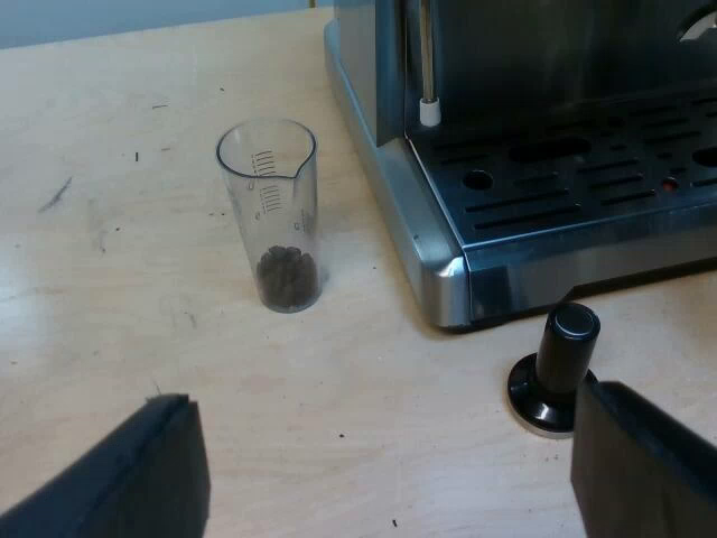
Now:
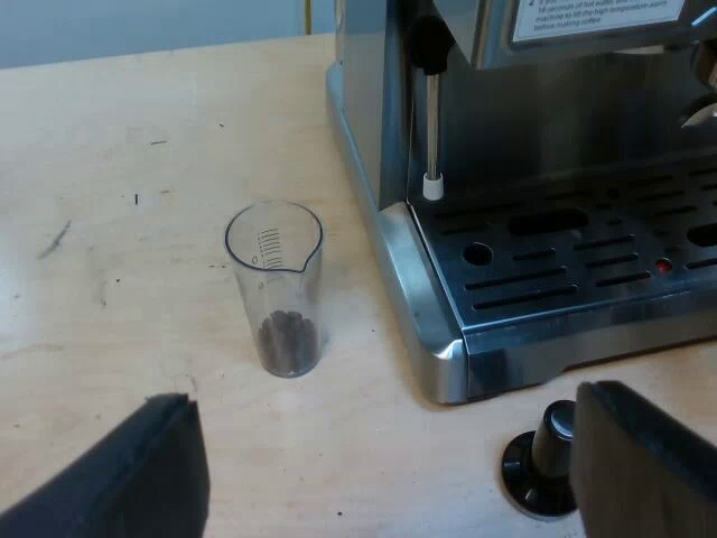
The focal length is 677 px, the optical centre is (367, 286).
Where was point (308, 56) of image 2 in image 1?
[308, 27]
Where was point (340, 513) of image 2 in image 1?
[341, 436]
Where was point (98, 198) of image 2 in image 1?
[99, 157]
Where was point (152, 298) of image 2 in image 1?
[152, 244]
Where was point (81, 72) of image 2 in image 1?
[85, 48]
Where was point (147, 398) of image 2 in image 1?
[145, 334]
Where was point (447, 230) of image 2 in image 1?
[446, 160]
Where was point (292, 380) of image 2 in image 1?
[292, 315]
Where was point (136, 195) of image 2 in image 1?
[136, 153]
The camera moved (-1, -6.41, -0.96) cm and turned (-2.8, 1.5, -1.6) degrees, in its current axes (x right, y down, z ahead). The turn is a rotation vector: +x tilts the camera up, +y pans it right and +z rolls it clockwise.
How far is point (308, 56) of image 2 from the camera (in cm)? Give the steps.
Same point in image 1: (308, 27)
Lens distortion: small
With the camera's turn undone = (308, 27) rotated by (2.8, -1.5, 1.6) degrees = (297, -14)
Parallax in y = -14 - 56 = -70 px
Pixels from centre = -14 - 286 = -300 px
Depth = (focal length * move down - pixels from centre * move ahead) / parallax = (677 * (-6.41) - (-300) * (-0.96)) / (-70) = (-4339.57 - 288) / (-70) = -4627.57 / (-70) = 66.1 cm
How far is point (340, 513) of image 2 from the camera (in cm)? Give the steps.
Same point in image 1: (341, 436)
Lens distortion: small
With the camera's turn undone = (341, 436) rotated by (2.8, -1.5, 1.6) degrees = (320, 401)
Parallax in y = 401 - 513 = -112 px
Pixels from centre = 401 - 286 = 115 px
Depth = (focal length * move down - pixels from centre * move ahead) / parallax = (677 * (-6.41) - 115 * (-0.96)) / (-112) = (-4339.57 - (-110.4)) / (-112) = -4229.17 / (-112) = 37.8 cm
